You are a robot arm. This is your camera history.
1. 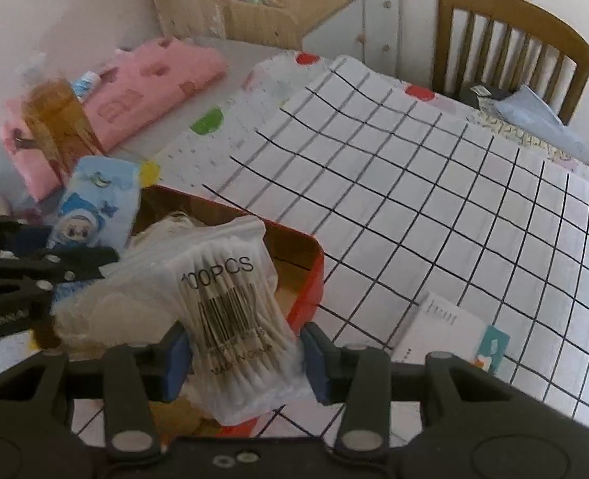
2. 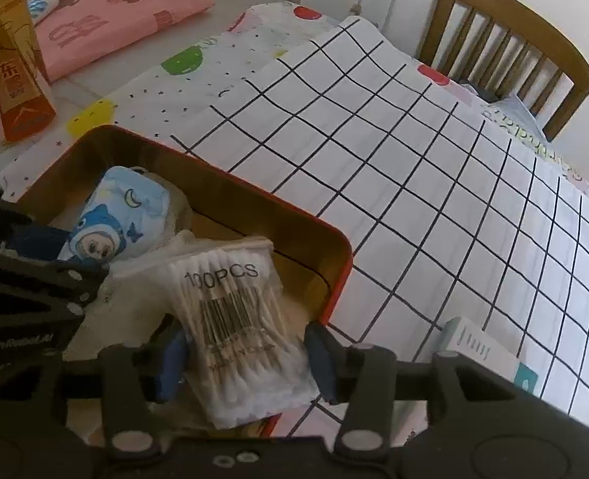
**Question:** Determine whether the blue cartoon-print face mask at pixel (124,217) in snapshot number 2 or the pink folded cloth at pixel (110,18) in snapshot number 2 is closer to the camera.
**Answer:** the blue cartoon-print face mask

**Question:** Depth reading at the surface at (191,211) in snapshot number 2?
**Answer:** around 9.9 inches

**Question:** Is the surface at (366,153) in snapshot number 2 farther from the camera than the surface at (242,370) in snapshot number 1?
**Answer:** yes

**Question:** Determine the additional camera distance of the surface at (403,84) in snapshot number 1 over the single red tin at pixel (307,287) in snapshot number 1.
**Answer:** around 9.8 inches

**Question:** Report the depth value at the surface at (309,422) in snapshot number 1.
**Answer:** around 10.8 inches

